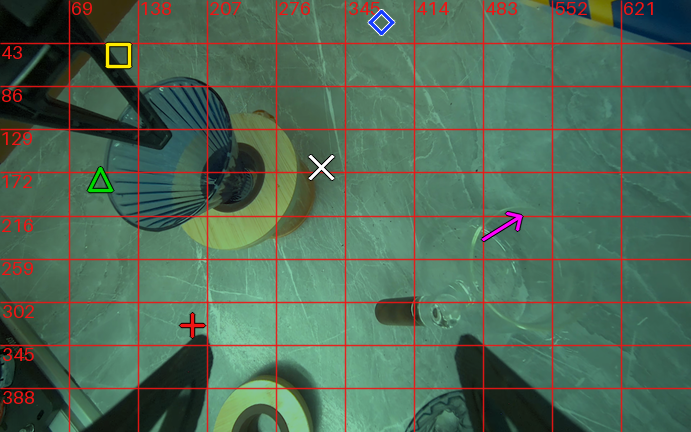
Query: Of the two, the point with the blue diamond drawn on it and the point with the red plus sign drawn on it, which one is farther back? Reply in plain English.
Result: Probably the point with the blue diamond drawn on it.
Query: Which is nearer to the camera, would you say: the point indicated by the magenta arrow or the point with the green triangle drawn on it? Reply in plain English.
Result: Looks like the point indicated by the magenta arrow.
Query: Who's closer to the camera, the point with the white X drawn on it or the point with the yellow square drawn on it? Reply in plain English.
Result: The point with the white X drawn on it is in front.
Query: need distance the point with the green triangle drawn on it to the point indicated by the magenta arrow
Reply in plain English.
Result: Best guess: 56.6cm.
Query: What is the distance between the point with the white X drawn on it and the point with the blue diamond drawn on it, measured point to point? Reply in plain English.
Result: Around 22.7cm.
